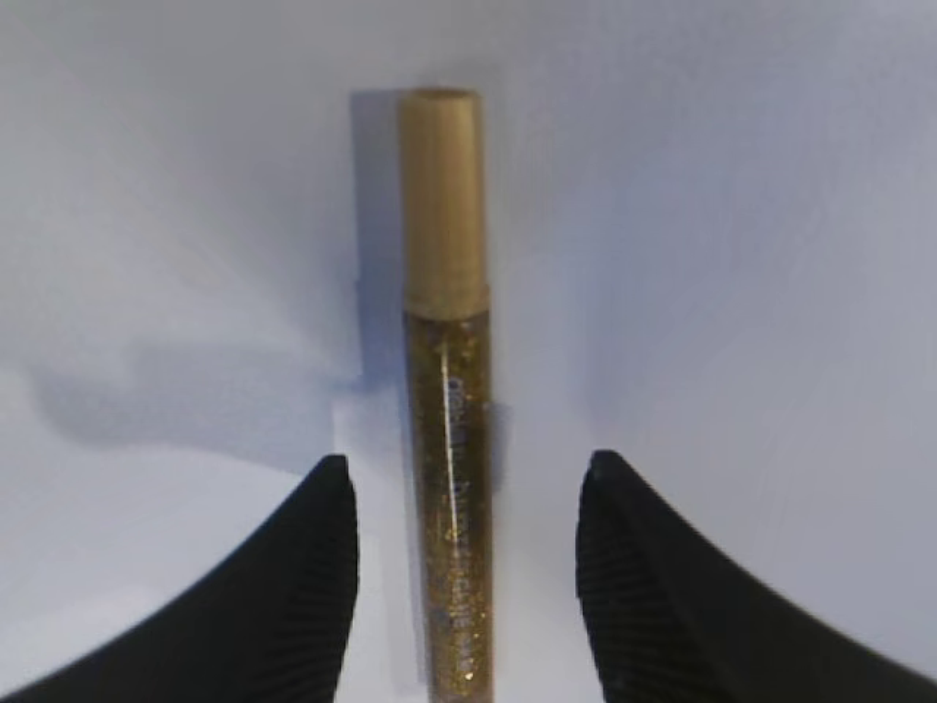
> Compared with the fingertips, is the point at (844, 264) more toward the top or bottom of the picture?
Top.
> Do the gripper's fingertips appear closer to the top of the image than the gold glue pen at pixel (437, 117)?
No.
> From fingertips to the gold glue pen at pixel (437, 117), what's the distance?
0.058 m.
